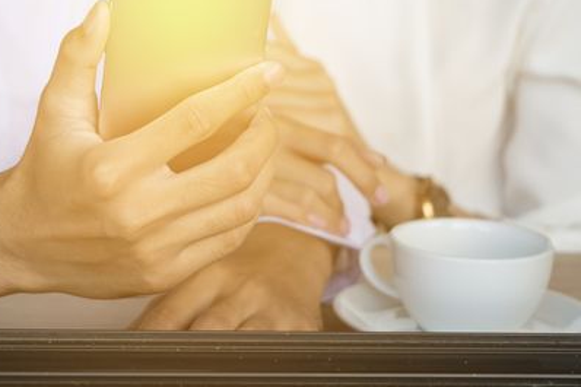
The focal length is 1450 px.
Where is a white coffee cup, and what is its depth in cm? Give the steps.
Location: (464, 273)
Edges: (361, 265), (548, 279)
Size in the image = √((548 − 361)² + (279 − 265)²) = 188 px
True size ≈ 10.3 cm
Distance = focal length × true size ÷ size in the image = 1450 × 10.3 ÷ 188 = 79.4 cm
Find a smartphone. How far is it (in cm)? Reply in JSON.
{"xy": [180, 25], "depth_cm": 75.8}
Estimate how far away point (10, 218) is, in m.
0.798
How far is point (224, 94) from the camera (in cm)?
76.4
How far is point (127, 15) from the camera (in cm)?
74.7
